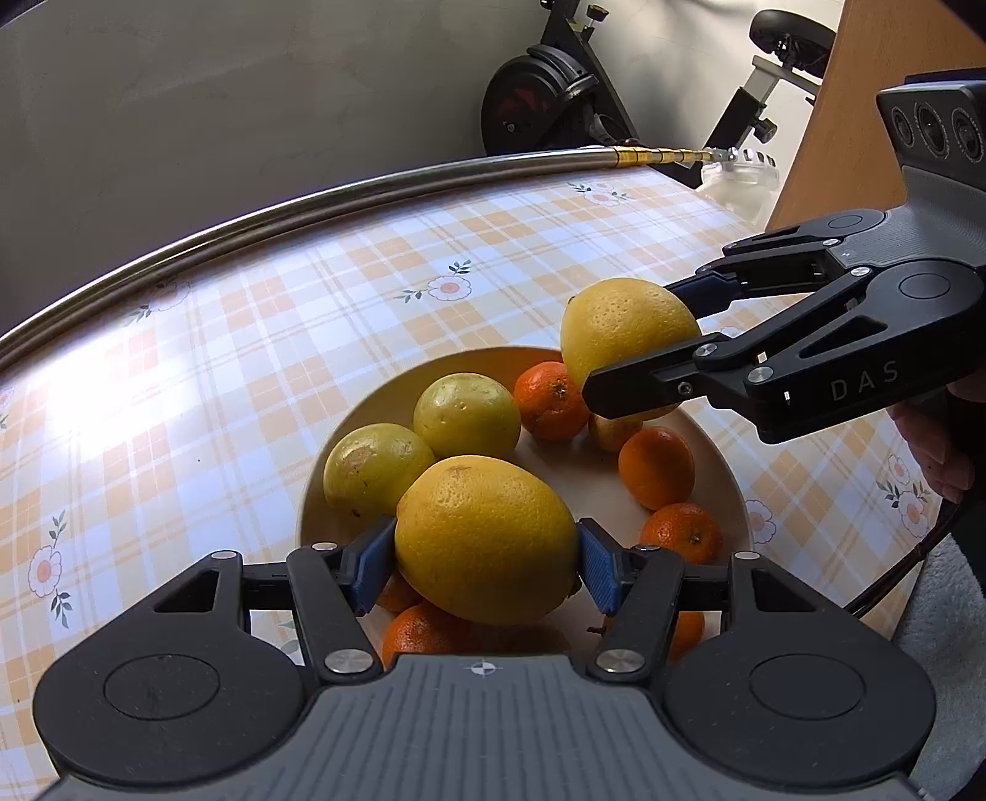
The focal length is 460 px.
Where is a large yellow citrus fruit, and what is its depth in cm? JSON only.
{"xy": [487, 543], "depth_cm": 12.0}
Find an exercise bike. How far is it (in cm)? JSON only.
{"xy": [553, 98], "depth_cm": 100.7}
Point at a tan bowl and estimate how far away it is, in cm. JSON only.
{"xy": [577, 468], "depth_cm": 22.4}
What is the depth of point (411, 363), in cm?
26.7
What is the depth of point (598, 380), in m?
0.155
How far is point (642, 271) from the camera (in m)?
0.352
